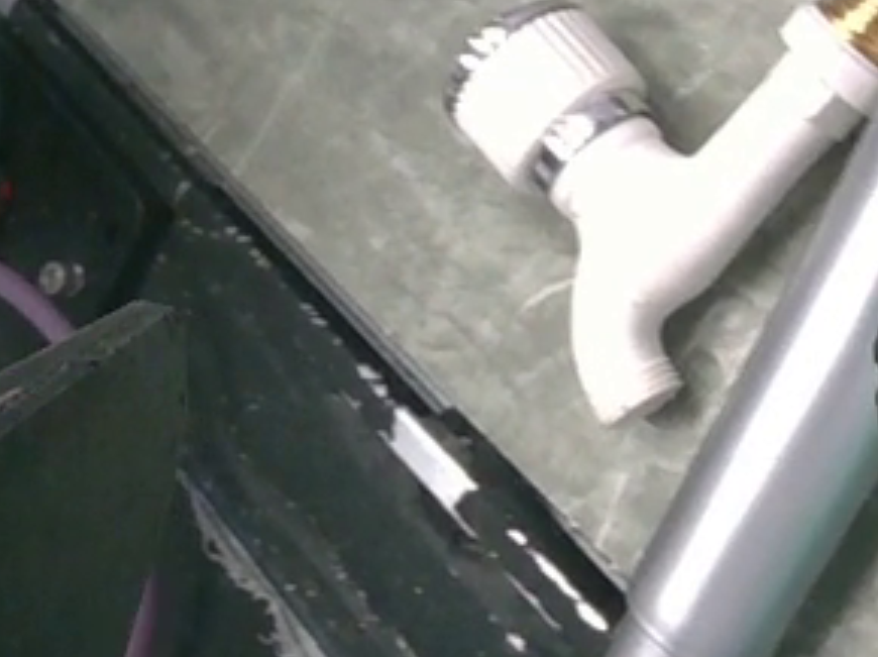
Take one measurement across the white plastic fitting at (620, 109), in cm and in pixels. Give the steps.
True span ~ 7.1 cm
Endpoints: (495, 24), (773, 214)
Span in the image = sqrt((773 - 495)**2 + (214 - 24)**2) = 337 px
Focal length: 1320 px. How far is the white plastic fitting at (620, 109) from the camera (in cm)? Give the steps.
Depth = focal length * true span / span in the image = 1320 * 7.1 / 337 = 27.8 cm
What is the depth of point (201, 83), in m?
0.388
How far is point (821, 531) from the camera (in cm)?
24.2
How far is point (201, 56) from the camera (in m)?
0.390
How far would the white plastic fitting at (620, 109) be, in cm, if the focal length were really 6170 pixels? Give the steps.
Depth = focal length * true span / span in the image = 6170 * 7.1 / 337 = 130.0 cm
